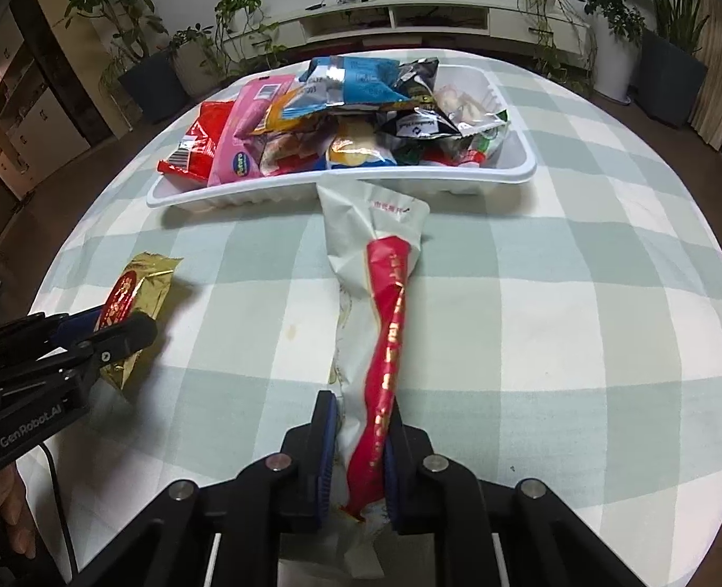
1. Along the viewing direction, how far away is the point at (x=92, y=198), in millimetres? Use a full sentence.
The depth of the point at (x=92, y=198) is 1518 mm.
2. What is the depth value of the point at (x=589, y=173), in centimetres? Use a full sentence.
The point at (x=589, y=173) sits 17.8 cm from the camera.
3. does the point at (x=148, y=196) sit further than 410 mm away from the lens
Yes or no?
no
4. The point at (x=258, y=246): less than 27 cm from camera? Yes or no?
yes
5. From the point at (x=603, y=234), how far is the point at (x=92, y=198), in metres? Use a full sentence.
The real-world distance between the point at (x=603, y=234) and the point at (x=92, y=198) is approximately 2.430 m.
